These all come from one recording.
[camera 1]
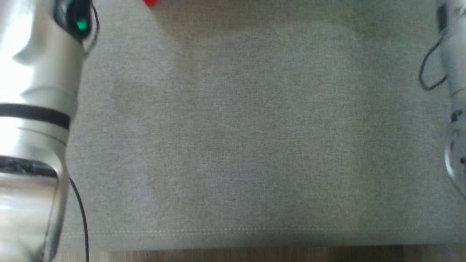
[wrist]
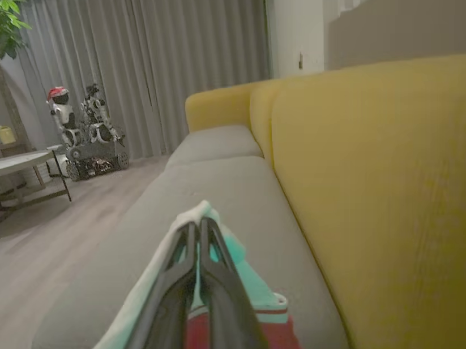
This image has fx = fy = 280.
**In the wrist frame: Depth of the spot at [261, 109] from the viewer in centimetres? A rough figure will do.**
~166 centimetres

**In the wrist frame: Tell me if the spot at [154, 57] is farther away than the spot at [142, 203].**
yes

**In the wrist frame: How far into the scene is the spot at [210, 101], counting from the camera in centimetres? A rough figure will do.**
~270 centimetres

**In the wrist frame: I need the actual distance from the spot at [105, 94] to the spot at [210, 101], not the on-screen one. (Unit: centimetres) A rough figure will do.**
~164 centimetres

